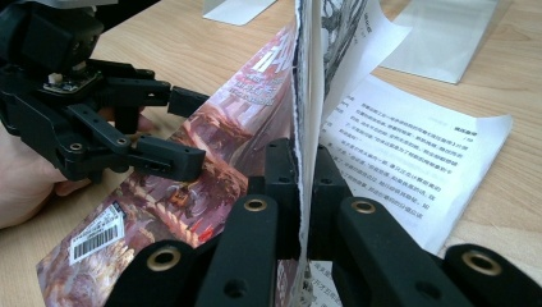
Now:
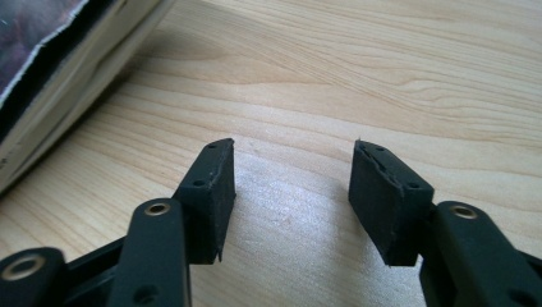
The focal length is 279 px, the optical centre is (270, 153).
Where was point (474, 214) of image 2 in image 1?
on the gripper
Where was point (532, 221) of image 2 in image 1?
out of view
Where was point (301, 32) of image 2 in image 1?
out of view
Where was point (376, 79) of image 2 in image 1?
out of view
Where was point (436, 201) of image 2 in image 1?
on the gripper
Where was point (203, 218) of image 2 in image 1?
on the gripper
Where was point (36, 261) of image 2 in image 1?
on the gripper
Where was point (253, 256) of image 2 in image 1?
out of view
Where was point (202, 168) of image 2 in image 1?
on the gripper
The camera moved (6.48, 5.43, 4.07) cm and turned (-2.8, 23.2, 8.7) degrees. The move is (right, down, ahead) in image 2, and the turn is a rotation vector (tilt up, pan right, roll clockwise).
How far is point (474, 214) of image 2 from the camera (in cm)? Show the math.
Same point in image 1: it moves with the camera, so can't triangulate
Depth ≈ 6.3 cm
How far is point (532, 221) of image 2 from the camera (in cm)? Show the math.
Same point in image 1: out of view, so can't triangulate
Depth ≈ 10.5 cm
